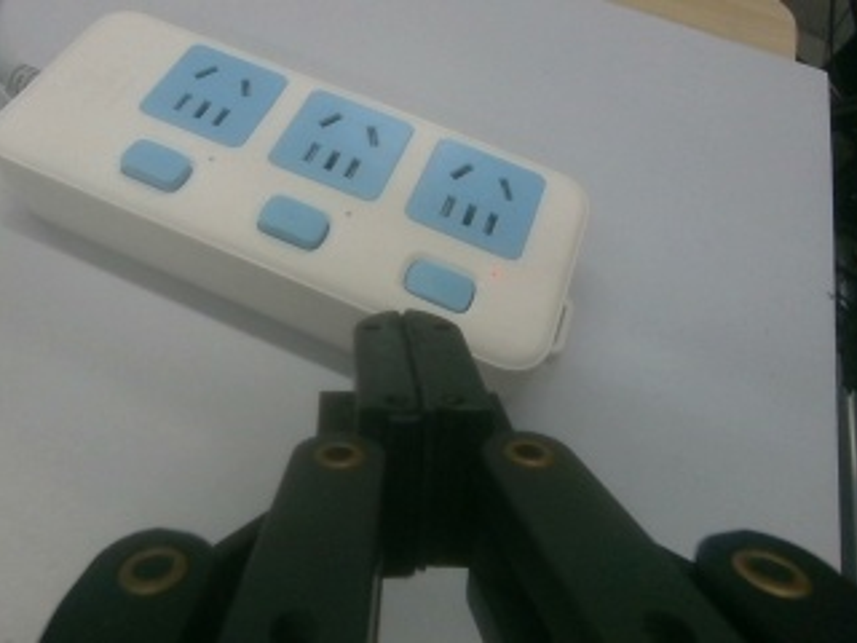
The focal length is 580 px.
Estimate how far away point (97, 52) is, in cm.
17.7
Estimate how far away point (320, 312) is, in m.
0.155
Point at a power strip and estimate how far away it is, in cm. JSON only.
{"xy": [266, 183], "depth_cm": 15.9}
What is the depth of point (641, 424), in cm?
17.0
